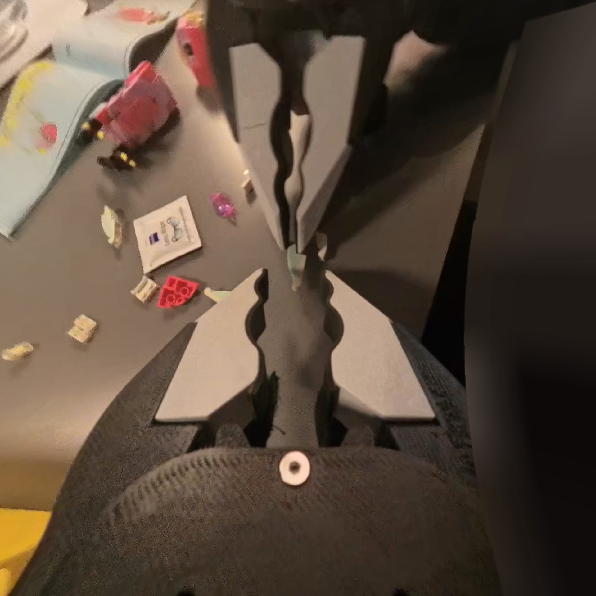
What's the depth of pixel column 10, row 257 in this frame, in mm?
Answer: About 228 mm
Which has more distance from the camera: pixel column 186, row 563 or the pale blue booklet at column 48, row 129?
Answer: The pale blue booklet at column 48, row 129
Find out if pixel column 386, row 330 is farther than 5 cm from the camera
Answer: Yes
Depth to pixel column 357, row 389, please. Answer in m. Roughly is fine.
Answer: About 0.07 m
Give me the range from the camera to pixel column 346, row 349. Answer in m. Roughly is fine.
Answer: About 0.08 m
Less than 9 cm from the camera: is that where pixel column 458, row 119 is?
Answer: No
